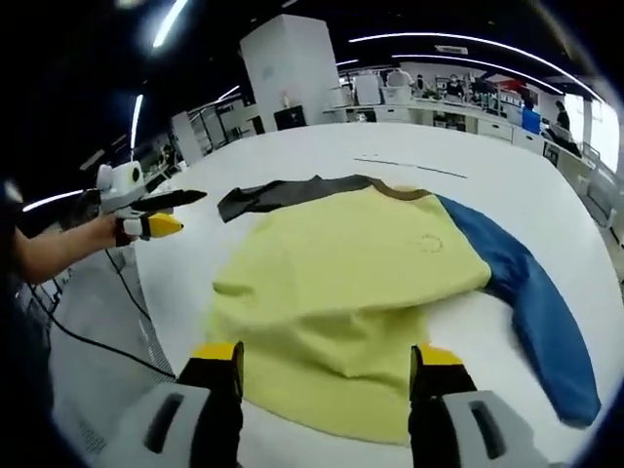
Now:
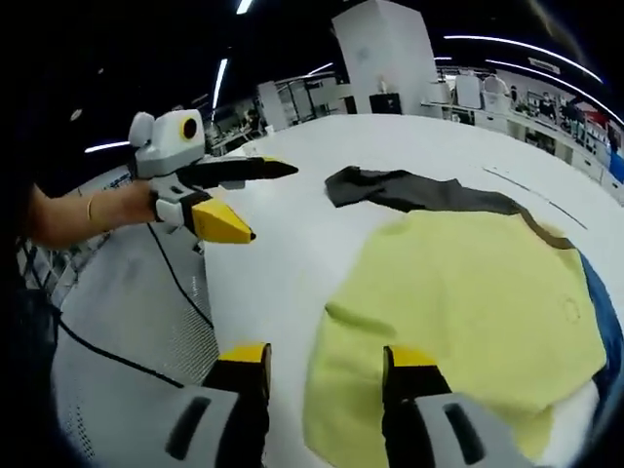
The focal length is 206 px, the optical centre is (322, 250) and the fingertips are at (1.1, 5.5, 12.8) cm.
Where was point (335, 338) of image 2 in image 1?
[220, 305]
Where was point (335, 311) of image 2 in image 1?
[218, 287]
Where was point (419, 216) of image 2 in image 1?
[278, 213]
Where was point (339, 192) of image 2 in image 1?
[227, 211]
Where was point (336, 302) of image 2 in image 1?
[218, 281]
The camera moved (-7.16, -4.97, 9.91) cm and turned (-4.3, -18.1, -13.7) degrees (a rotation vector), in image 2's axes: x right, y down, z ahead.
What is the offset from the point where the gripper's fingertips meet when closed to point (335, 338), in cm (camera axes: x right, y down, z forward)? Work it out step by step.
Same point in image 1: (220, 305)
Lens distortion: noticeable, but triangulation still works here
With the camera's turn undone = (220, 305) rotated by (4.3, 18.1, 13.7) degrees = (285, 269)
Parallax in y = 269 - 338 = -69 px
Pixels from centre = 269 - 250 = 19 px
Depth = (focal length · move down - pixels from centre · move ahead) / parallax = (206 · (-4.97) - 19 · 9.91) / (-69) = (-1023.82 - 188.29) / (-69) = -1212.11 / (-69) = 17.6 cm
Right of the camera ≈ 1.2 cm
Down from the camera ≈ 8.0 cm
From the fingertips = (right, down, depth) - fingertips = (1.2, 8.0, 17.6) - (1.1, 5.5, 12.8) = (0.1, 2.5, 4.8) cm
Would closing now pinch that exact spot? no
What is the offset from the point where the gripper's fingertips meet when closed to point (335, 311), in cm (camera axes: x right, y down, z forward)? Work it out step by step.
Same point in image 1: (218, 287)
Lens distortion: small
With the camera's turn undone = (218, 287) rotated by (4.3, 18.1, 13.7) degrees = (287, 253)
Parallax in y = 253 - 311 = -58 px
Pixels from centre = 253 - 250 = 3 px
Depth = (focal length · move down - pixels from centre · move ahead) / parallax = (206 · (-4.97) - 3 · 9.91) / (-58) = (-1023.82 - 29.73) / (-58) = -1053.55 / (-58) = 18.2 cm
Right of the camera ≈ 1.2 cm
Down from the camera ≈ 5.5 cm
From the fingertips = (right, down, depth) - fingertips = (1.2, 5.5, 18.2) - (1.1, 5.5, 12.8) = (0.1, 0.0, 5.4) cm
Would closing now pinch that exact spot? no
